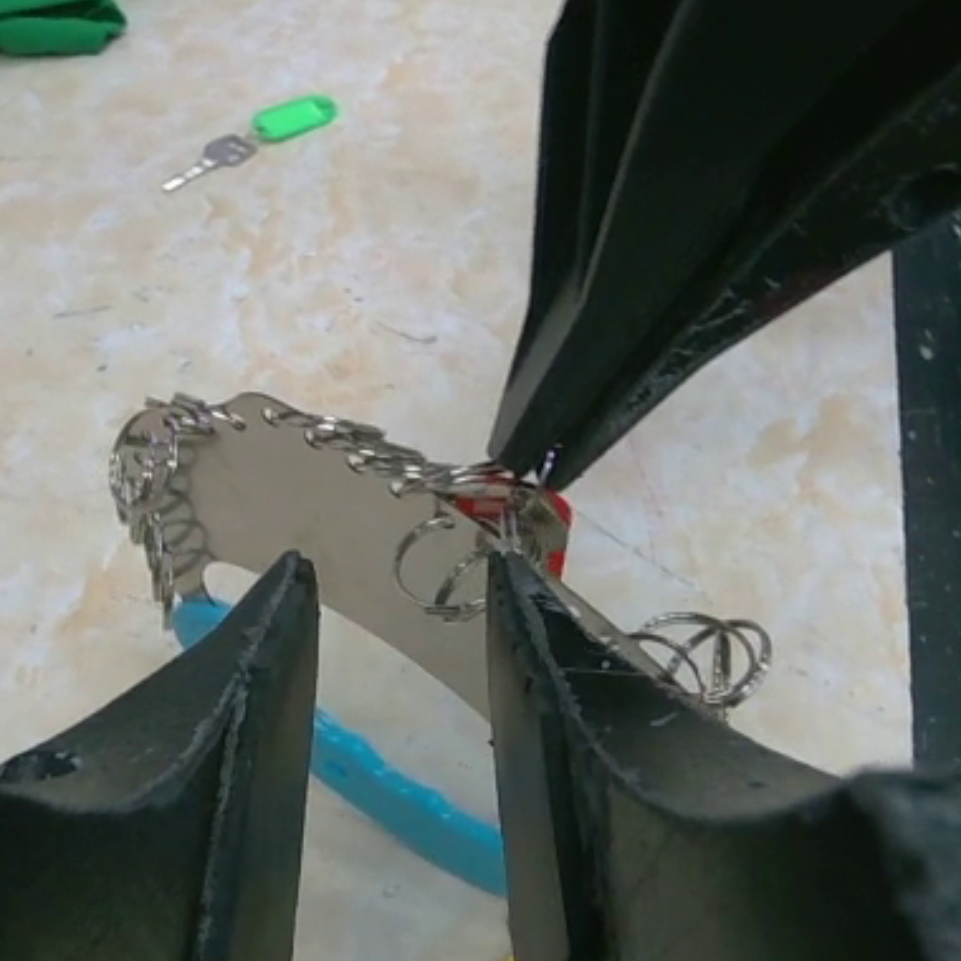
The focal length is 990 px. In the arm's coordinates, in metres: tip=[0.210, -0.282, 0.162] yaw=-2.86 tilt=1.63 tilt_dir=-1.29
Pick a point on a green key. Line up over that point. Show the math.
Green key: at (279, 122)
Where the gripper would land: (470, 913)
Gap right in the picture ≈ -0.083 m
Gap up in the picture ≈ 0.383 m
Picture right, in the arm's axes = (cos(yaw), sin(yaw)) = (cos(-2.86), sin(-2.86)) = (-0.961, -0.278)
Picture up, in the arm's axes = (-sin(yaw), cos(yaw)) = (0.278, -0.961)
Move = gap right × picture right + gap up × picture up = -0.083 × (-0.961, -0.278) + 0.383 × (0.278, -0.961) = (0.186, -0.345) m
Target = tip + move = (0.210, -0.282) + (0.186, -0.345) = (0.396, -0.627) m
Length of the move = √(0.186² + (-0.345)²) = 0.392 m
Lined up before moving (within 0.02 m)? 0.392 ≥ 0.02, so no
